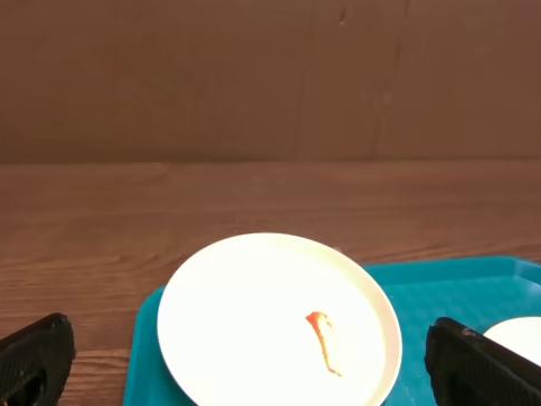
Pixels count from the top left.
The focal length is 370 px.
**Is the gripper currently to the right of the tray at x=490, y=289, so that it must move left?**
Nope

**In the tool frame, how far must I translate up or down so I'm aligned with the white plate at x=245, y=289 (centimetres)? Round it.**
Down: 14 cm

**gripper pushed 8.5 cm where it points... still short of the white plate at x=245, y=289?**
Yep

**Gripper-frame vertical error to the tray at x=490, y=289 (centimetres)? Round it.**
Down: 16 cm

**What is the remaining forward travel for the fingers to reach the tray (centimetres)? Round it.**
22 cm

